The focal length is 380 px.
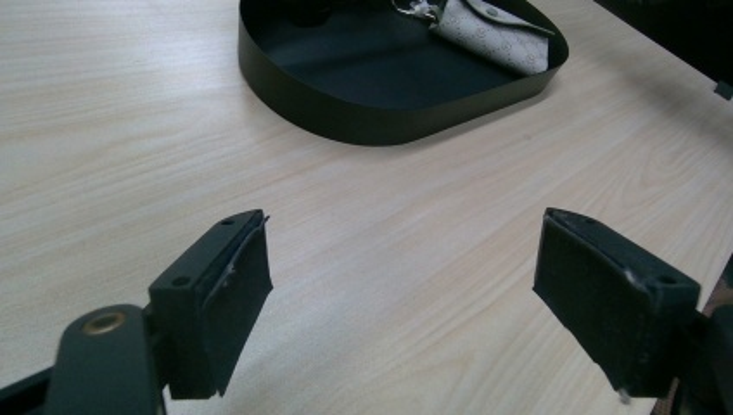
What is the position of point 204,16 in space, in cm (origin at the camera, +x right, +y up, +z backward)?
(-11.0, 13.0, -25.3)

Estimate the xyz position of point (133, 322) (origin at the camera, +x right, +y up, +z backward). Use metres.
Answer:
(-0.038, -0.019, -0.061)

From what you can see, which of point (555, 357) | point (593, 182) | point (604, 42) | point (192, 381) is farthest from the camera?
point (604, 42)

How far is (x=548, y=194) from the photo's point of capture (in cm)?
24.8

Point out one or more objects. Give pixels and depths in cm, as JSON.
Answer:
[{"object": "tray", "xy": [363, 130], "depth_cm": 21.4}]

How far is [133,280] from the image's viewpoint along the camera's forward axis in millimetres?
144

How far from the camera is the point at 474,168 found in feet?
0.790

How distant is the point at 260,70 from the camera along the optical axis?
20.9 cm

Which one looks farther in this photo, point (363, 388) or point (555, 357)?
point (555, 357)

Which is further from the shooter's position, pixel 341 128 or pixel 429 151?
pixel 429 151

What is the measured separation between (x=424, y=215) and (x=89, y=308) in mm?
153

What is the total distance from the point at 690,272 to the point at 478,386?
7.30 inches

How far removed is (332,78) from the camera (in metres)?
0.253

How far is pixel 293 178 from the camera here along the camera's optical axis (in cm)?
19.4

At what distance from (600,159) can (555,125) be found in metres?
0.043

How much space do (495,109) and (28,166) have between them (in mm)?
279

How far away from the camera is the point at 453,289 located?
0.601 feet

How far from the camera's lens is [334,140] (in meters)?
0.219
